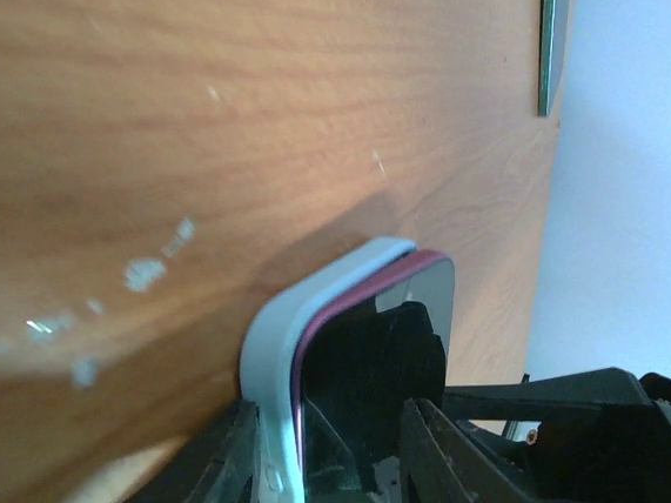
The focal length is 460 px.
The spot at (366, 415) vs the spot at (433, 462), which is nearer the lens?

the spot at (433, 462)

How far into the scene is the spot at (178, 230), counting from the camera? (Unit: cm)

7.5cm

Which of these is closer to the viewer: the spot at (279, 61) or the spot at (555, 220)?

the spot at (279, 61)

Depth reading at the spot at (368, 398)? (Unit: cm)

11.0cm

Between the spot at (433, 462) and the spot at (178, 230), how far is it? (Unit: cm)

5.4cm

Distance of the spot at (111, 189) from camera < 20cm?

yep

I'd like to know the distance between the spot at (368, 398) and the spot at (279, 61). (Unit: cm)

7.8cm

